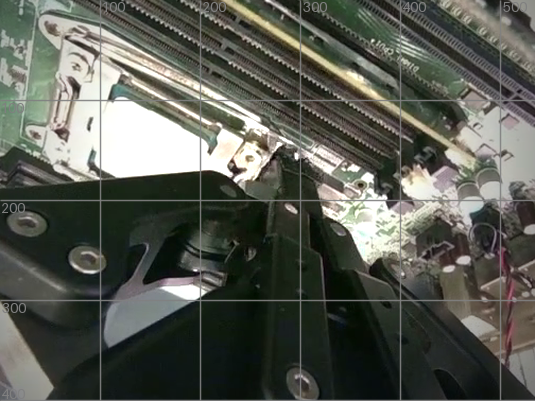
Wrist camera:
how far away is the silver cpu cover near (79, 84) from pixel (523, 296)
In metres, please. 0.196
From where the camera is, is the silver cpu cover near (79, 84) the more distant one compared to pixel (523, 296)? No
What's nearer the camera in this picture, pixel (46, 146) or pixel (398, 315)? pixel (398, 315)
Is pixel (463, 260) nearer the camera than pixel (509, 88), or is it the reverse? pixel (509, 88)
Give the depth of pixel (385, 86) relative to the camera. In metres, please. 0.135
